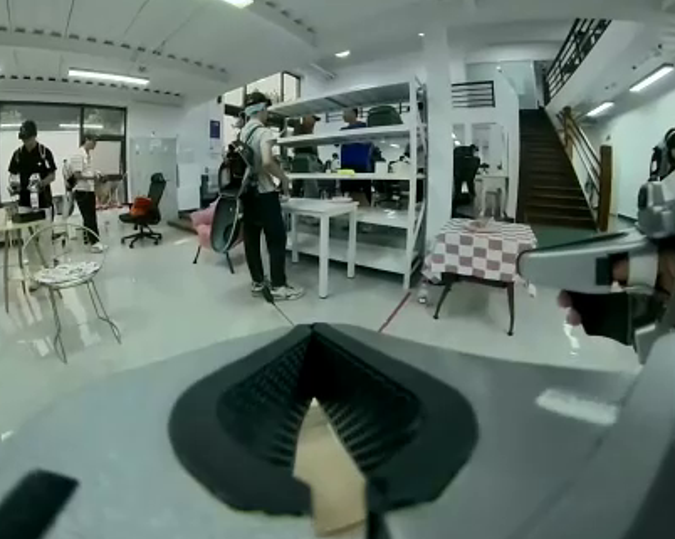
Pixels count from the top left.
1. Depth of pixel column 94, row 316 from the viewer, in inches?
57.9 inches
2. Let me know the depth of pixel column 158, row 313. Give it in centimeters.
169.4 centimeters
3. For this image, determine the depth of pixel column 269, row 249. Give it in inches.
77.4 inches
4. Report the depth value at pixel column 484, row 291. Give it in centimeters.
224.5 centimeters
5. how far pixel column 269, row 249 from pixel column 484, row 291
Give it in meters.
1.923 meters
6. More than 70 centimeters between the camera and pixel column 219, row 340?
yep
